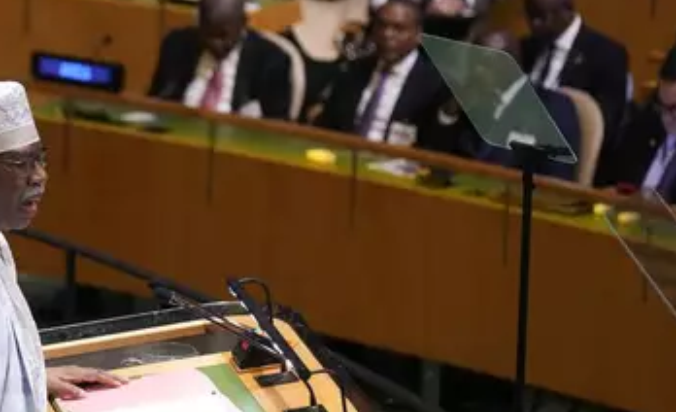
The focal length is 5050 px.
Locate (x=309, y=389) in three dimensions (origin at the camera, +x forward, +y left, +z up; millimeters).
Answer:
(7529, 42, -274)

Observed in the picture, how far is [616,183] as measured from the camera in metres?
15.4

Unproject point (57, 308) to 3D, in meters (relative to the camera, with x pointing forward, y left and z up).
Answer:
(16.79, 0.93, -0.34)

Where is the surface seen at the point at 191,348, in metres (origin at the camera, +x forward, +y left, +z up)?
(8.29, 0.24, -0.23)

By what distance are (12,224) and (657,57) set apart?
441 inches

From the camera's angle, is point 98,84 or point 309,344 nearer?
point 309,344

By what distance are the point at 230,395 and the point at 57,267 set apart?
8842 mm

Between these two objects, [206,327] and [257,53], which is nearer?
[206,327]

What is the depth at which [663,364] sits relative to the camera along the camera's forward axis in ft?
45.4

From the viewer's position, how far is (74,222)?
1627 cm

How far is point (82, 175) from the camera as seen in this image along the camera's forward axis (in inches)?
636

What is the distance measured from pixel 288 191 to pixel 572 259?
1435mm

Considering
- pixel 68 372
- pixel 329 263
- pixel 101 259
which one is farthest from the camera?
pixel 329 263

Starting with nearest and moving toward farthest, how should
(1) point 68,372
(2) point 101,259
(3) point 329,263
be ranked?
(1) point 68,372
(2) point 101,259
(3) point 329,263

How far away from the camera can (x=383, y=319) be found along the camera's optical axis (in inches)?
590

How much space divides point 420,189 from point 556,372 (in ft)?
2.43

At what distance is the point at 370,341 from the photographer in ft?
49.5

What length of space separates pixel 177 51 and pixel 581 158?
6.61 ft

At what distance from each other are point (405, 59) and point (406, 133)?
1.71ft

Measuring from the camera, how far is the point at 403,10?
53.5 feet

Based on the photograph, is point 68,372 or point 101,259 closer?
point 68,372

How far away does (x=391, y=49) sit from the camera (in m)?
16.3

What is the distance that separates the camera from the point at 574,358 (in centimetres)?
1420
